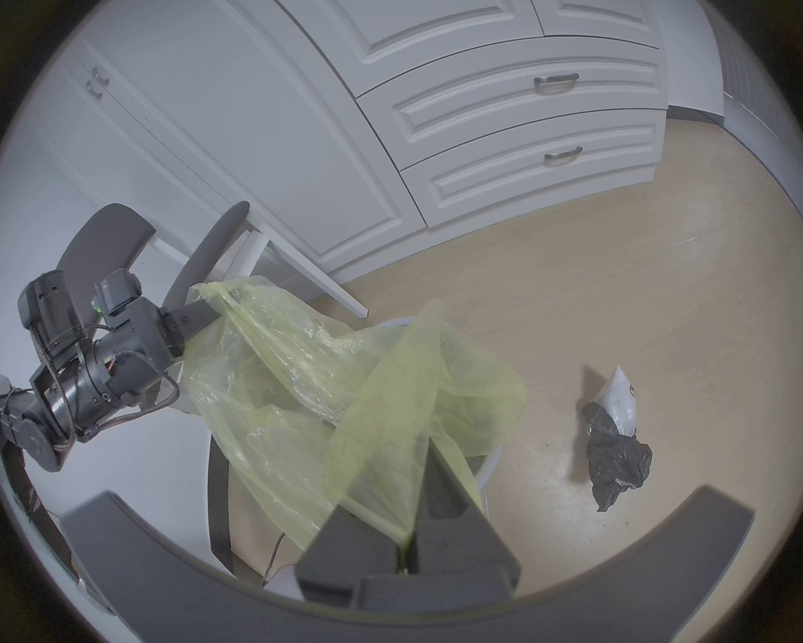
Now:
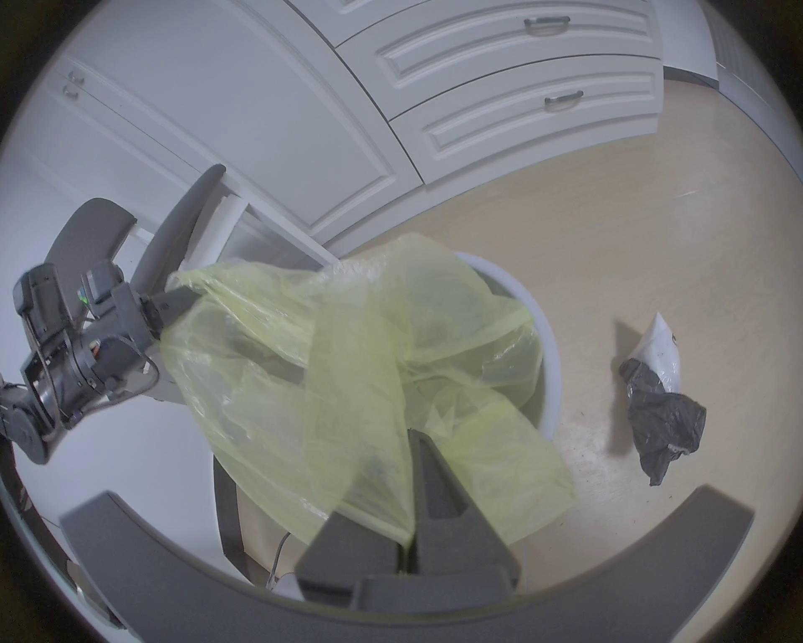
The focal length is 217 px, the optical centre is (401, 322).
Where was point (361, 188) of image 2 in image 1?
[370, 227]
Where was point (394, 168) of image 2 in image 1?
[401, 212]
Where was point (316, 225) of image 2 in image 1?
[325, 255]
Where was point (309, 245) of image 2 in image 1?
[316, 274]
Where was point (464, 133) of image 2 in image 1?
[467, 185]
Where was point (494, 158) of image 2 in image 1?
[492, 207]
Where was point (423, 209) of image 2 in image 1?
[424, 248]
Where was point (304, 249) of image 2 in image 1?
[315, 281]
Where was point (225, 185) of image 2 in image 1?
[249, 221]
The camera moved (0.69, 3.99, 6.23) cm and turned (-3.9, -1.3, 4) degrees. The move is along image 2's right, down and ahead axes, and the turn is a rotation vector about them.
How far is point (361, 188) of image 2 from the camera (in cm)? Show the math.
In image 1: (370, 227)
Lens distortion: too large to triangulate
Depth by eye ~ 48.4 cm
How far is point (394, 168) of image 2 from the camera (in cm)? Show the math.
In image 1: (401, 212)
Lens distortion: too large to triangulate
Depth by eye ~ 44.8 cm
